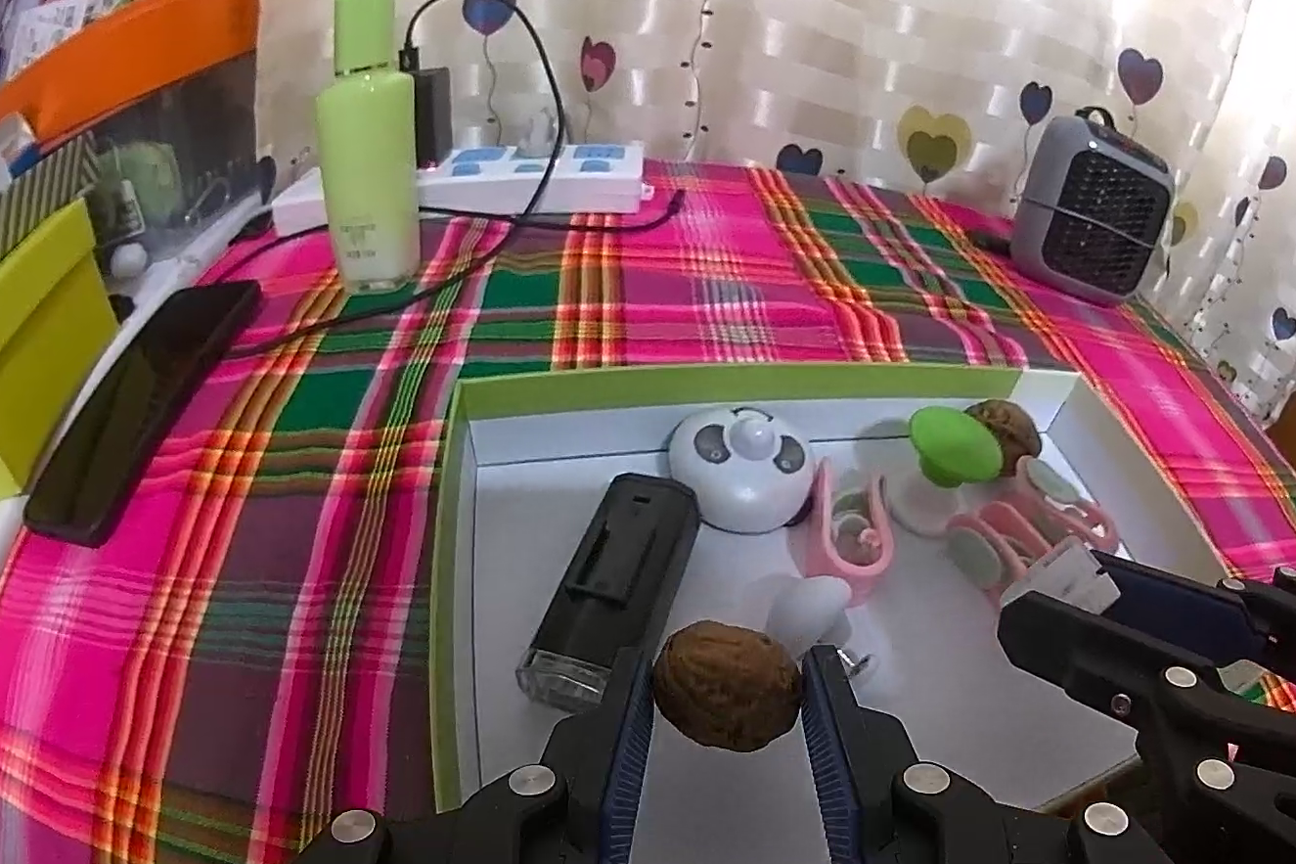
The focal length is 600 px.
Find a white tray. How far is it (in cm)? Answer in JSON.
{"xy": [728, 837], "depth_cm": 12.4}
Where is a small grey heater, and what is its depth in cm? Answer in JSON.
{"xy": [1097, 196], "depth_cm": 31.3}
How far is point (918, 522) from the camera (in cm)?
19.1
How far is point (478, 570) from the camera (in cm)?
15.8
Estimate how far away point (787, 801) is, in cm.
13.1
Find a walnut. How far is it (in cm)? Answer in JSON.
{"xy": [728, 686], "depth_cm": 10.8}
